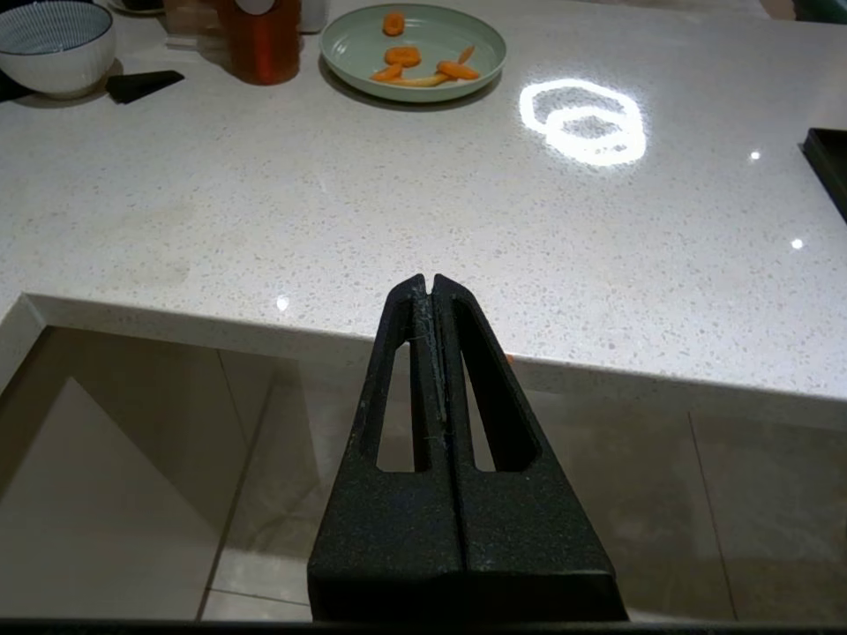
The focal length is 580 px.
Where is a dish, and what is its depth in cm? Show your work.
Pixel: (444, 29)
Edges: (321, 50), (505, 57)
Apparent size = √((505 - 321)² + (57 - 50)²) = 184 px
Real size ≈ 19.8 cm
Depth = focal length × real size / apparent size = 580 × 19.8 / 184 = 62.4 cm
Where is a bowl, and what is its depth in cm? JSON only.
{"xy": [51, 60], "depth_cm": 51.2}
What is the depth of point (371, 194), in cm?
48.9
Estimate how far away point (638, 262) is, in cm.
44.6
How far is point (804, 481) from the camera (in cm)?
125.6
